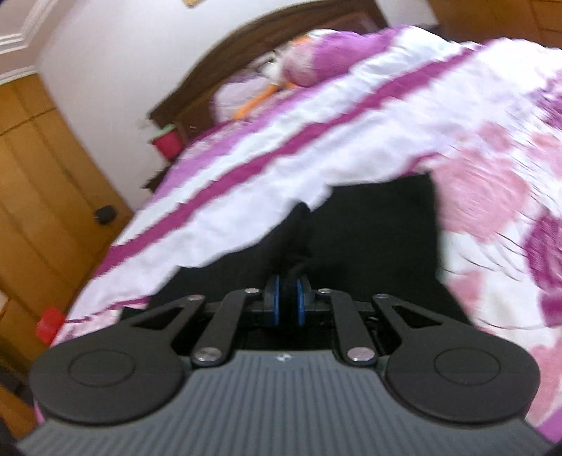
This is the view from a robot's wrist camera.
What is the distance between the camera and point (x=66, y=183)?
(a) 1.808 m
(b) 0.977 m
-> (a)
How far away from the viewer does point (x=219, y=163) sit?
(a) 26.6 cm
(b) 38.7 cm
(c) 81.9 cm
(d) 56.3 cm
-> (c)
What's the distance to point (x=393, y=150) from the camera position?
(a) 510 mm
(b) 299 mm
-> (b)
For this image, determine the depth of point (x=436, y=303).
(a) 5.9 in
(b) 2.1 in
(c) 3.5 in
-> (a)
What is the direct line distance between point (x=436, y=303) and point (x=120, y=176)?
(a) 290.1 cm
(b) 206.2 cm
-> (a)
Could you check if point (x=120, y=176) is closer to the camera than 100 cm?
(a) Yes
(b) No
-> (b)
